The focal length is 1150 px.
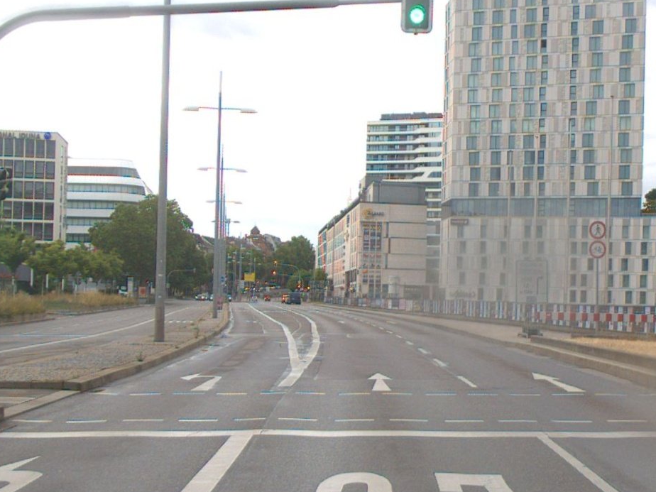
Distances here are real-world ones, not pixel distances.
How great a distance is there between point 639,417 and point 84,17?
30.9 ft

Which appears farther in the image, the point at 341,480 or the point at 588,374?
the point at 588,374

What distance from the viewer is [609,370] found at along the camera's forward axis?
23782 millimetres

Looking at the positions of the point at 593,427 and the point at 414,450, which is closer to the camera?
the point at 414,450

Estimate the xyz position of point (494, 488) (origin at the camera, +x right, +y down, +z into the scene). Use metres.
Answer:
(1.34, 1.87, 9.13)

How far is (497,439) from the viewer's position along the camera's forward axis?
1239cm

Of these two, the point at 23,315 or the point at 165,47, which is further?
the point at 23,315

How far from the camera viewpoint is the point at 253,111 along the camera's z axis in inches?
2835

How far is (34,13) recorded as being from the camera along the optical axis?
16.8 metres

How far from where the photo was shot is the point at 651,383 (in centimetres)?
2068

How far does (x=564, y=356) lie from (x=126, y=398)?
1471 cm

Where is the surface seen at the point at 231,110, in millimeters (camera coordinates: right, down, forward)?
(-5926, -8002, 72010)

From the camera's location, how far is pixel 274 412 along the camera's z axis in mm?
15233

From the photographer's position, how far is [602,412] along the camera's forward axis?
49.9 ft

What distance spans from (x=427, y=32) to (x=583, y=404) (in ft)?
18.2

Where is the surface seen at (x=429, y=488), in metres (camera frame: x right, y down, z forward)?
(0.81, 1.85, 9.07)

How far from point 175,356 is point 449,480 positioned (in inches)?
804

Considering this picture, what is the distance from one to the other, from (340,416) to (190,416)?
77.5 inches

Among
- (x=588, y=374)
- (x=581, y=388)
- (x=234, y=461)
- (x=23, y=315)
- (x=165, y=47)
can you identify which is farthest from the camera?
(x=23, y=315)

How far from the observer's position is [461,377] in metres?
22.2

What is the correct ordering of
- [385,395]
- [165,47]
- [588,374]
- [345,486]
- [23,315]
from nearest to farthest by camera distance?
[345,486] < [385,395] < [588,374] < [165,47] < [23,315]

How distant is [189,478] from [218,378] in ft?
40.4

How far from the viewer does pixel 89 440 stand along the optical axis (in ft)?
41.2
